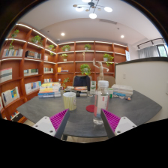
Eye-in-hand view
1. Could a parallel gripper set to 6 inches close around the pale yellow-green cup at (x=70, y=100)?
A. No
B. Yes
B
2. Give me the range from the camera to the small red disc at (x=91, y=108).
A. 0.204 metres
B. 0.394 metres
B
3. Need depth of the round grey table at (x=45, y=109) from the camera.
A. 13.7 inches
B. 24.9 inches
A
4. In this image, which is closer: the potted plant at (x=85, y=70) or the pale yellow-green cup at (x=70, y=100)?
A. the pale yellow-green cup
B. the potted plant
A
